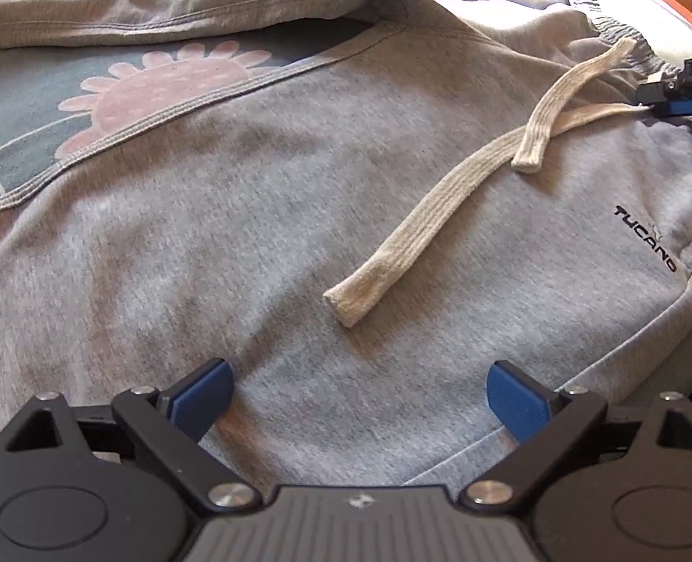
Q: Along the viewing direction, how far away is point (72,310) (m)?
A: 0.155
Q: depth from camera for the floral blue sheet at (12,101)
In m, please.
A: 0.218
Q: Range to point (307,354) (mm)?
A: 162
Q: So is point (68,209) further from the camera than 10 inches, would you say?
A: no
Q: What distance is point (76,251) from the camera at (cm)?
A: 16.8
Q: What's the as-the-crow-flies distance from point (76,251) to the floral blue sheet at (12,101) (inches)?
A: 6.4
